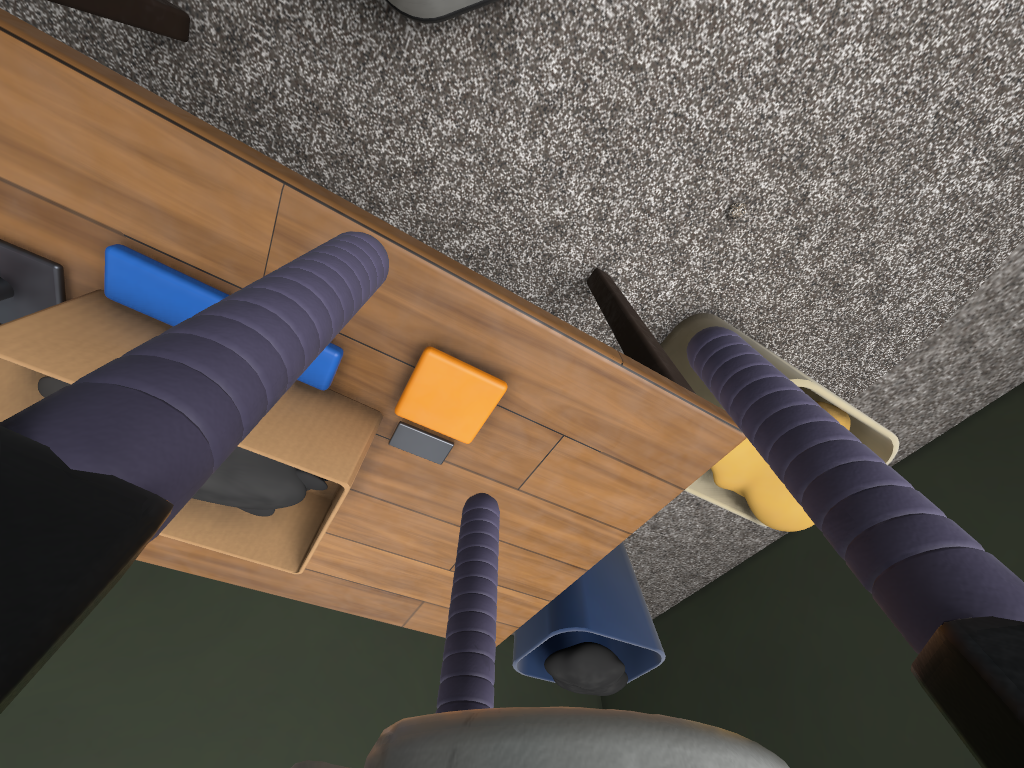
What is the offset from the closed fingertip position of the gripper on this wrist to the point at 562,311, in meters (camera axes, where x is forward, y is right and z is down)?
(1.150, 0.171, -0.249)

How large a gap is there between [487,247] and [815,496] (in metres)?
1.198

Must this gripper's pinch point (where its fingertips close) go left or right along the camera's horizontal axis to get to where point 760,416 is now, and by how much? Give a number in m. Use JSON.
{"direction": "right", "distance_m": 0.056}

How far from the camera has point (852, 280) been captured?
1.234 metres

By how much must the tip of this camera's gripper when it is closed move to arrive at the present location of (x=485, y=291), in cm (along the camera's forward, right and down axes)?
(31.3, -3.5, -11.1)

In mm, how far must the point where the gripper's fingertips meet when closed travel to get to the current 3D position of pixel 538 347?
355

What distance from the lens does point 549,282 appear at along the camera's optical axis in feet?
4.054

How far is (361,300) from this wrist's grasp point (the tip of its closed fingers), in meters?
0.067

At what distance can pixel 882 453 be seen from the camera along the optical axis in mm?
1004

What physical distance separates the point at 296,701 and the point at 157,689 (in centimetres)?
56.4

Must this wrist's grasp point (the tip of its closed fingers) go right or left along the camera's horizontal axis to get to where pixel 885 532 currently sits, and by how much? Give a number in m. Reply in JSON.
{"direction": "right", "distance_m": 0.058}

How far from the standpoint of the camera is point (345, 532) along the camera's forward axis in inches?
27.68

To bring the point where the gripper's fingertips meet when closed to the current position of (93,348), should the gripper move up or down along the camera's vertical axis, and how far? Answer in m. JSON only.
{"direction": "up", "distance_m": 0.036}

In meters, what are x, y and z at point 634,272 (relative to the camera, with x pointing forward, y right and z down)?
(1.218, 0.398, -0.363)

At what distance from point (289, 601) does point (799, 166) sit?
2.918 m

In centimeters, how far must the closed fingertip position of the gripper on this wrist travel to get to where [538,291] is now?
115.7

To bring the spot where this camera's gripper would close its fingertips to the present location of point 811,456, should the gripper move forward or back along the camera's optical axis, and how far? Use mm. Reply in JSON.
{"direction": "back", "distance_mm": 65}

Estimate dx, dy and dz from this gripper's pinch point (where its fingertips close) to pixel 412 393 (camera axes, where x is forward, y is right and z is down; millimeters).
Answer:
(356, -135, 13)

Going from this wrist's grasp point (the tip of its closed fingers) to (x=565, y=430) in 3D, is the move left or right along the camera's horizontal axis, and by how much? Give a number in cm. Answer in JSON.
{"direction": "right", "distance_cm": 7.8}

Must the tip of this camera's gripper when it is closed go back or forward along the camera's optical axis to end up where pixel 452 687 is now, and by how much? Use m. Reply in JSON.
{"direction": "back", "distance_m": 0.032}
